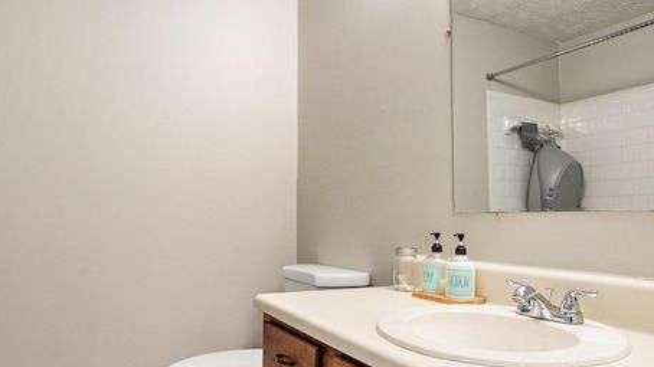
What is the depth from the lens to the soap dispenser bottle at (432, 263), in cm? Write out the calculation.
Edge pixels: (436, 232), (431, 294)
True span parallel to the image plane ≈ 18.1 cm
Span in pixels = √((436 - 431)² + (294 - 232)²) = 62 px
Focal length ≈ 440 px
Distance = focal length × true span / span in pixels = 440 × 18.1 / 62 = 128.5 cm
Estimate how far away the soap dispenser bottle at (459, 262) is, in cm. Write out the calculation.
Edge pixels: (460, 232), (460, 300)
True span parallel to the image plane ≈ 17.9 cm
Span in pixels = 300 - 232 = 68 px
Distance = focal length × true span / span in pixels = 440 × 17.9 / 68 = 115.8 cm
